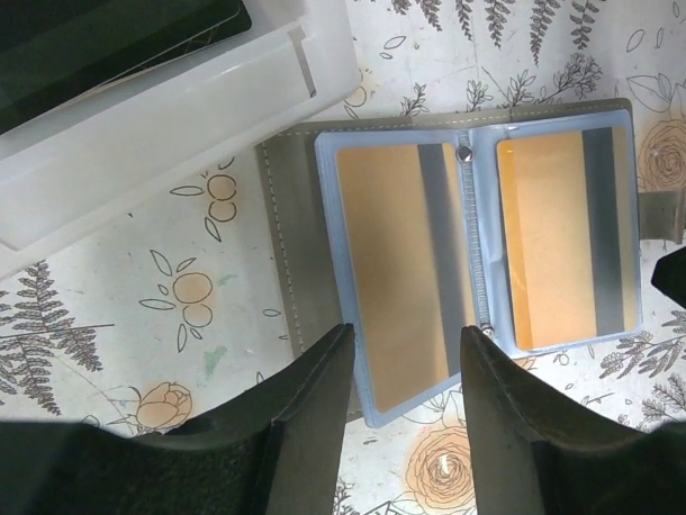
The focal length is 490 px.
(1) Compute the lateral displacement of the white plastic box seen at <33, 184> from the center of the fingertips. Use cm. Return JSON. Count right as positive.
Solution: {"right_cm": -9.1}
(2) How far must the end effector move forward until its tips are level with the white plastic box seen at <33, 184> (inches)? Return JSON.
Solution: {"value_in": 0.4}
